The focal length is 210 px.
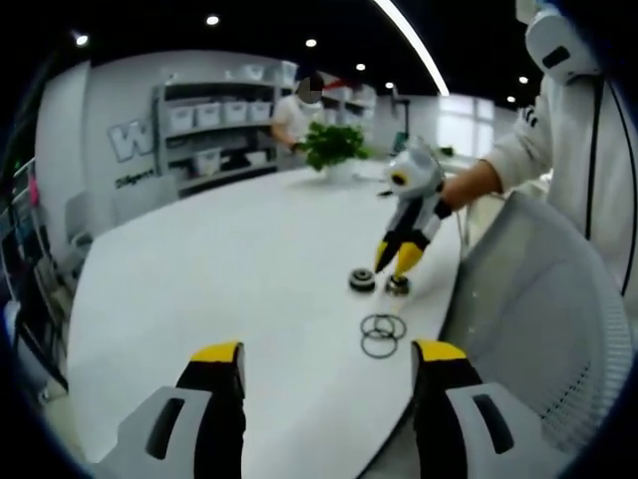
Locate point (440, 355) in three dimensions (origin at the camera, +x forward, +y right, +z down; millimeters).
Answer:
(84, 58, 56)

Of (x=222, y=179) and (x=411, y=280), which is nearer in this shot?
(x=411, y=280)

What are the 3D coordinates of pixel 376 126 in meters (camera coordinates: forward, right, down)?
(4.711, 1.336, -3.021)

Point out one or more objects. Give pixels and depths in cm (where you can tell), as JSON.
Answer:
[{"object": "person", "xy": [295, 110], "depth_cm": 153.2}, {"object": "rings", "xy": [383, 332]}, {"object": "grey mesh chair", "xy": [538, 300]}, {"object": "potted plant", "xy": [333, 144], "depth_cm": 86.2}]

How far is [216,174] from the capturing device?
2039mm

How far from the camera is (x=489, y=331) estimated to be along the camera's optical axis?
0.198 meters

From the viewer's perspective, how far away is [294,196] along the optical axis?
81.1cm

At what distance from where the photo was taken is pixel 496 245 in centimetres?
28.4

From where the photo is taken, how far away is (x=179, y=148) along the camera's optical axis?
1.971m

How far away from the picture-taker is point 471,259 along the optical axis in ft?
1.154

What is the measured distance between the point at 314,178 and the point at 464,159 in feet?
15.144

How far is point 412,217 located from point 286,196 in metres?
0.609

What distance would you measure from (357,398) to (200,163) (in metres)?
2.506

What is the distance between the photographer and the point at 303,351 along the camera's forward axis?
0.731 feet

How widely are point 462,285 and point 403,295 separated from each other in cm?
14.6

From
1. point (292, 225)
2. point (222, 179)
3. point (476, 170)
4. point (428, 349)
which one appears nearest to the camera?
point (428, 349)

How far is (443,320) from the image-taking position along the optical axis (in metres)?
0.250

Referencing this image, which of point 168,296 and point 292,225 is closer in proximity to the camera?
point 168,296
